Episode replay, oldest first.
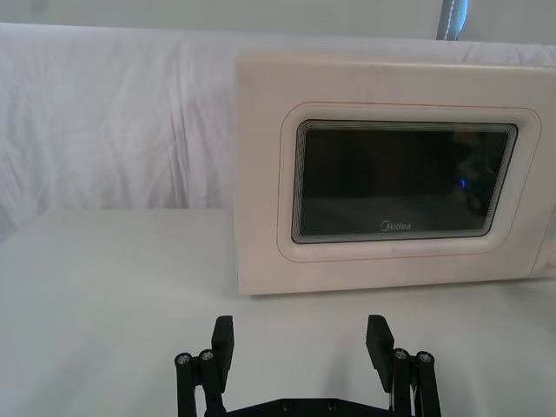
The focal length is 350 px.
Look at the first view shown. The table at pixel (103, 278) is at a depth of forty-three centimetres.
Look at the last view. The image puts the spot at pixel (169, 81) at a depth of sixty-two centimetres.
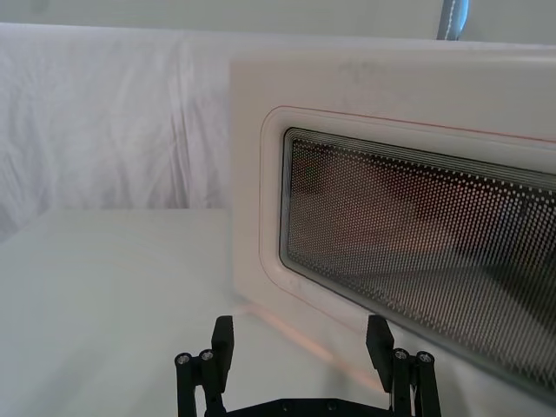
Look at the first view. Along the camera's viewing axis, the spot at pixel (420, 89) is thirty-one centimetres out.
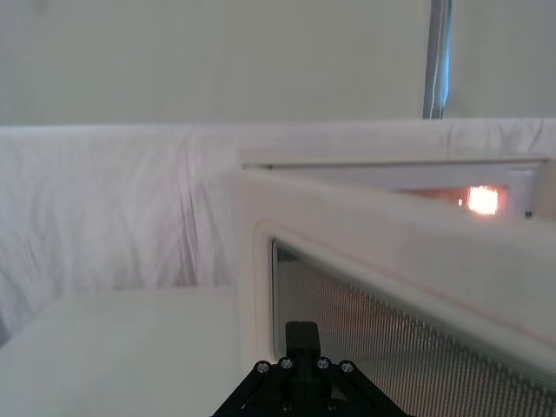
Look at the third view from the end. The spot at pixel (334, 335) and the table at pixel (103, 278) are twenty-nine centimetres apart.
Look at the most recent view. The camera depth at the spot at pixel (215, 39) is eighty-six centimetres.
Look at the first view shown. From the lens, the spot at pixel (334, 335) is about thirty-four centimetres away.
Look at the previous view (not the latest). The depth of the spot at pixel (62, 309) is thirty-seven centimetres.
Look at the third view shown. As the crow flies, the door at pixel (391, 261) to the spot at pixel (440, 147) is sixty-one centimetres.
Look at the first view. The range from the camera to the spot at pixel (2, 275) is forty-three centimetres.
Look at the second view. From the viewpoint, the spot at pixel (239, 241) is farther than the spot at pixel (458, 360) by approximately twelve centimetres.
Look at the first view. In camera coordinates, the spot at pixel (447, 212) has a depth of thirty-seven centimetres.
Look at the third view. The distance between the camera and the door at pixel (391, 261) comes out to eighteen centimetres.
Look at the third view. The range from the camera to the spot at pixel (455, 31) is ninety-one centimetres.
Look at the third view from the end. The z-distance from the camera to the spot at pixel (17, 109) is sixty-one centimetres.
